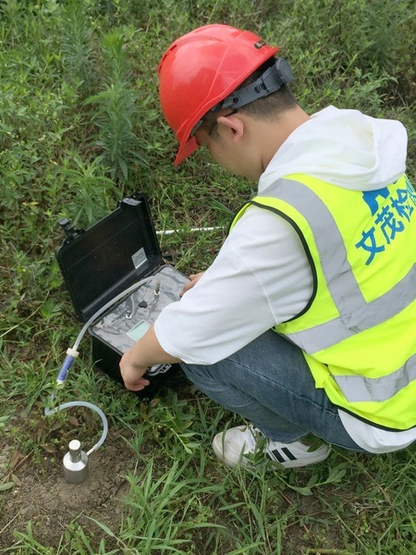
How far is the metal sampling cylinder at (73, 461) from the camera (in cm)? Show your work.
Edges: (75, 439), (75, 483)
Actual size ~ 14.5 cm
Size in the image = 483 - 439 = 44 px
Focal length ~ 550 px
Depth = focal length * actual size / size in the image = 550 * 14.5 / 44 = 181.2 cm
